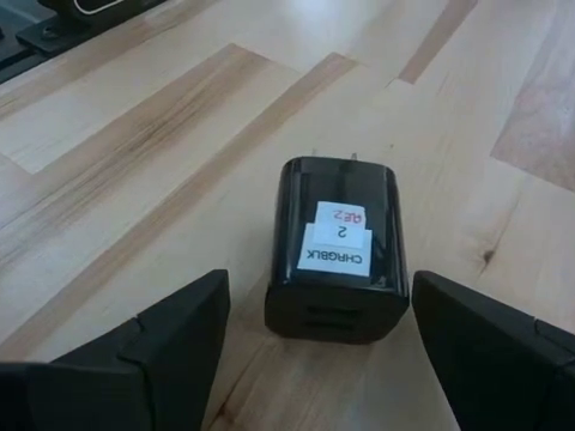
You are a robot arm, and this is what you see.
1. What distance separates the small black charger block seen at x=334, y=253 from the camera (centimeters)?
Its depth is about 8.7 cm.
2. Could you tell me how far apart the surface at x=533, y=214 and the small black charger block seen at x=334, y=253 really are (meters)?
approx 0.095 m
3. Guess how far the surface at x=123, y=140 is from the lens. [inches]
Depth: 5.8 in.
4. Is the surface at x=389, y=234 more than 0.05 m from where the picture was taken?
Yes.
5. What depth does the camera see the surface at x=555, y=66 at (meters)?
Close to 0.204 m.
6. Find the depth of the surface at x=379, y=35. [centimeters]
That's 20.9 cm.
